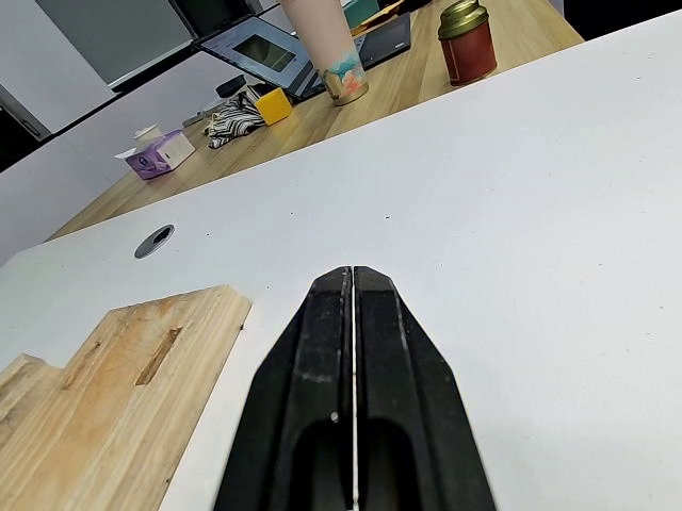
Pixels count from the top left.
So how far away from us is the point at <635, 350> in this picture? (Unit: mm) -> 117 mm
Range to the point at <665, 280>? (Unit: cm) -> 12.8 cm
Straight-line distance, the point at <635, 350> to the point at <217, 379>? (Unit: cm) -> 20.6 cm
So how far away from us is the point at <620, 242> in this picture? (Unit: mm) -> 148 mm
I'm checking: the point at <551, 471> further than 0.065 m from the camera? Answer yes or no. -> Yes
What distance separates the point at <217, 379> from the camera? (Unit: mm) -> 199 mm
